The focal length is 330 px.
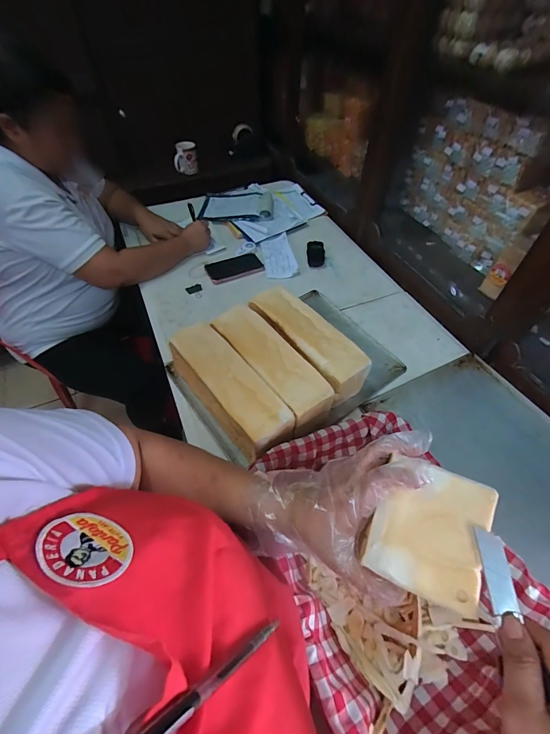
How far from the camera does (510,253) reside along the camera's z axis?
695mm

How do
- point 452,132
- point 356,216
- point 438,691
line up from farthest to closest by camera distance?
point 356,216 > point 452,132 > point 438,691

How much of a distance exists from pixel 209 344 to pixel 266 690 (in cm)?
52.0

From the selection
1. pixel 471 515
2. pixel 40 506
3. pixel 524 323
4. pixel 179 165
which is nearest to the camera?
pixel 40 506

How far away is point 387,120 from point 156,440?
97.3 centimetres

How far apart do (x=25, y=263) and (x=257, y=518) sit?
2.699ft

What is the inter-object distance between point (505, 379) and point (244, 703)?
78.4 cm

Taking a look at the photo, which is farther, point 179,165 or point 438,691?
point 179,165

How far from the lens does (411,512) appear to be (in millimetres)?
298

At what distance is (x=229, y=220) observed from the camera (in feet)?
3.550

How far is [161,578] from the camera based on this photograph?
20.8 centimetres

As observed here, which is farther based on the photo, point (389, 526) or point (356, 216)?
point (356, 216)

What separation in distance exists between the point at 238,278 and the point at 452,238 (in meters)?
0.575

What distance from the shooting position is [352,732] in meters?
0.346

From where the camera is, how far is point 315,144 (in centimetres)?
119.5

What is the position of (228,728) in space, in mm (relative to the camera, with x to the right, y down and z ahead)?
(-26, 200, 185)

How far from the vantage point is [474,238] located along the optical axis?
805 millimetres

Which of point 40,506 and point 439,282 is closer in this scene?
point 40,506

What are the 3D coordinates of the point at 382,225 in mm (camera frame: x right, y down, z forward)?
(337, -443, 1046)

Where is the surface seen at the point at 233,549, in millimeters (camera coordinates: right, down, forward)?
(-33, 144, 263)

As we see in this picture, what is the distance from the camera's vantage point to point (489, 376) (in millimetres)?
753

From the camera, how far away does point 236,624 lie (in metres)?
0.224

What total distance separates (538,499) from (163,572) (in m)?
0.691
